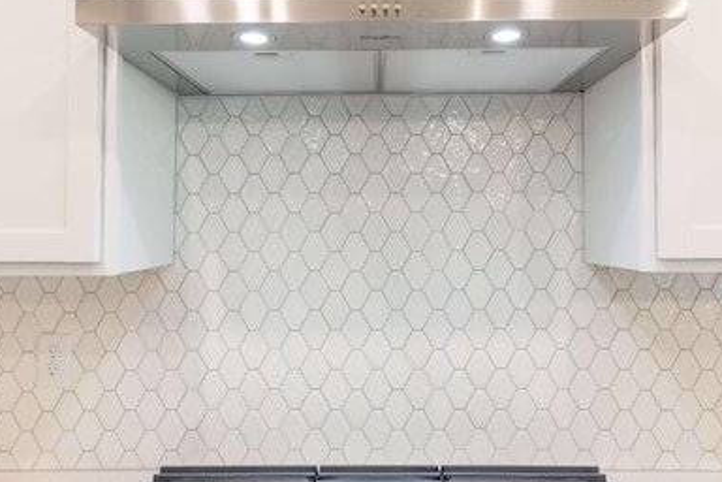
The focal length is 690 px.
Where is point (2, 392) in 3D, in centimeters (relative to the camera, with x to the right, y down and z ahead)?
(-79, 33, 151)

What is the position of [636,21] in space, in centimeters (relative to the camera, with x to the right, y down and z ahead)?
(41, -32, 102)

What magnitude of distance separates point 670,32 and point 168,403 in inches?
48.3

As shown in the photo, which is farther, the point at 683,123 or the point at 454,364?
the point at 454,364

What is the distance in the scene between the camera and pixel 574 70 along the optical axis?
1.31 m

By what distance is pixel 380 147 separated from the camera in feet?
5.00

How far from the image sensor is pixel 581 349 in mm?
1483

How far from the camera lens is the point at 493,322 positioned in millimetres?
1493

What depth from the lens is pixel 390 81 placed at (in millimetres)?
1419

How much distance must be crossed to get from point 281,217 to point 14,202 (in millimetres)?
537

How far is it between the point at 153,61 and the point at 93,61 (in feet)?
0.37

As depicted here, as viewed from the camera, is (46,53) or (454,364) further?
(454,364)

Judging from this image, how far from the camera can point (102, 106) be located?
118 cm

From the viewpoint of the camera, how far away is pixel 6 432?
1.51 metres

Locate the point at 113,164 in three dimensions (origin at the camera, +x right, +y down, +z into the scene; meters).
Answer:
(-0.42, -0.13, 1.19)

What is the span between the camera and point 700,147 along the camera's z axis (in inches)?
45.1

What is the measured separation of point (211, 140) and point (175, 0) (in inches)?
21.2

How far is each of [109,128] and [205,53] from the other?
0.68 ft

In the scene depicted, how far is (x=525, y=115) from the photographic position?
1.51 metres

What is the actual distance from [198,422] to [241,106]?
0.70m

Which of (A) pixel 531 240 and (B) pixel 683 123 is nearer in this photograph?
(B) pixel 683 123
